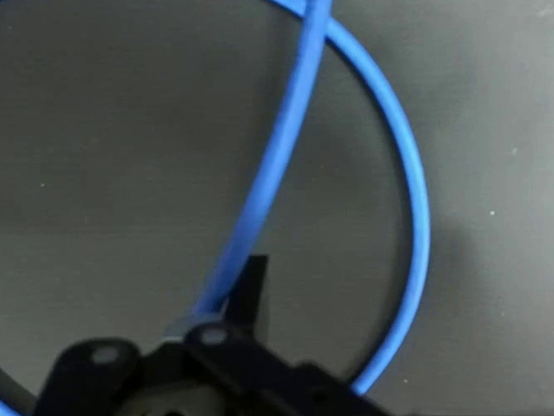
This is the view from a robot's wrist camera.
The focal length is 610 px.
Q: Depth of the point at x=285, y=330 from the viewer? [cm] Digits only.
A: 21.9
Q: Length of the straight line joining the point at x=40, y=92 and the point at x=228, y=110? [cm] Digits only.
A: 6.2
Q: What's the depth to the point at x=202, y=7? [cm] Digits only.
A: 19.6
